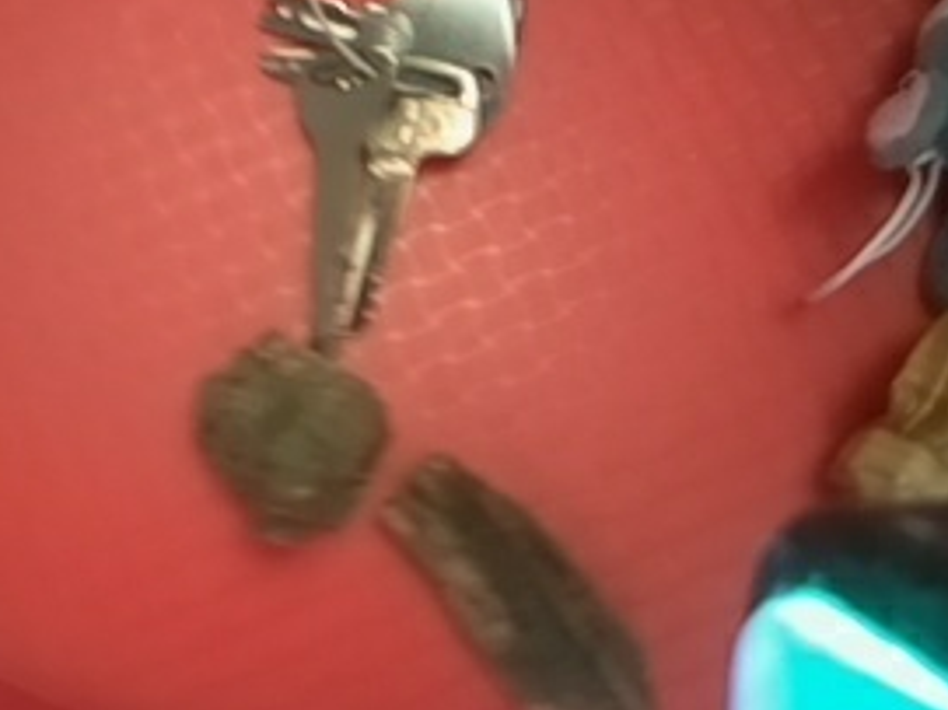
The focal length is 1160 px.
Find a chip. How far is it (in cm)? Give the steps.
Location: (519, 603)
Opposite edges: (475, 649), (580, 566)
Size in the image = √((580 - 475)² + (649 - 566)²) = 134 px
Physical size ≈ 2.5 cm
Distance = focal length · physical size / size in the image = 1160 · 2.5 / 134 = 21.6 cm
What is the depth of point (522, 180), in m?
0.238
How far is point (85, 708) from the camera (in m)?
0.221
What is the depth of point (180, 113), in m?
0.240
